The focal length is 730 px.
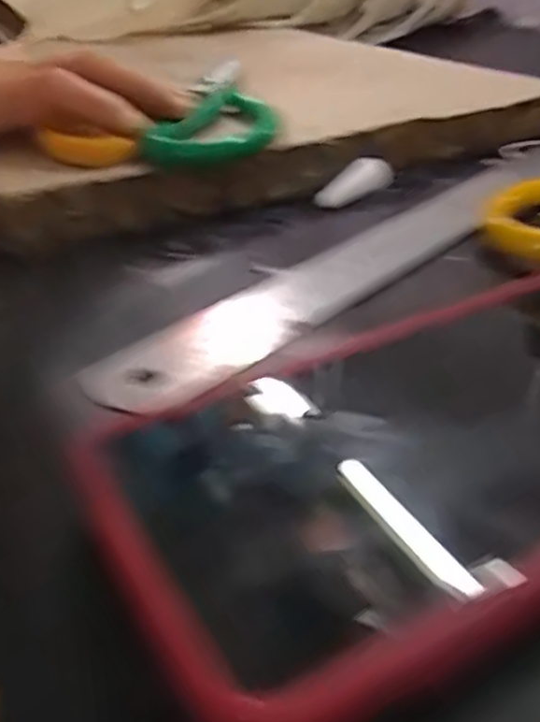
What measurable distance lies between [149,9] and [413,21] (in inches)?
9.81

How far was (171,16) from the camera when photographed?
1.957 ft

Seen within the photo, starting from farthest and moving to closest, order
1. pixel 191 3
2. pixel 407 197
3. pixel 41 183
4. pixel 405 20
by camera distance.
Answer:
pixel 405 20 → pixel 191 3 → pixel 407 197 → pixel 41 183

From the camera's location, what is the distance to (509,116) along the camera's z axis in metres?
0.366

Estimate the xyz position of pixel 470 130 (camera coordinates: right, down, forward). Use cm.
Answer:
(10.0, -11.5, 35.5)

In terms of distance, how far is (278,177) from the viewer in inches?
12.53

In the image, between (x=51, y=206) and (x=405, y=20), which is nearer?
(x=51, y=206)

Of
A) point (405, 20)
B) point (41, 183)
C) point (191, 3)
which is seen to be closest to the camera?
point (41, 183)

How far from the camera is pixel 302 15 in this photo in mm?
614

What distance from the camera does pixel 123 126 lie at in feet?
0.949

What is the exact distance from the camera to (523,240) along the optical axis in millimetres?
251

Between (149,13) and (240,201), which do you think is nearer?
(240,201)

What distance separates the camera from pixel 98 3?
2.040 feet

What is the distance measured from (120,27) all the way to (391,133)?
1.228 feet

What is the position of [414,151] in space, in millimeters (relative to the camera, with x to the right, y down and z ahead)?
(69, -100, 340)

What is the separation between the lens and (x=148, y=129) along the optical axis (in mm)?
287

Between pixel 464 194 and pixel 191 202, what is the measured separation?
0.120m

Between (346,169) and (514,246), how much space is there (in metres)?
0.095

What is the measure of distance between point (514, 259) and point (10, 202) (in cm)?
19.1

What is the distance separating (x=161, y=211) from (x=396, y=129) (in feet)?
0.396

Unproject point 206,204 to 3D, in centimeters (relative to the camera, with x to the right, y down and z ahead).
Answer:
(-2.7, -6.8, 31.0)

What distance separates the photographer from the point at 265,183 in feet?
1.040
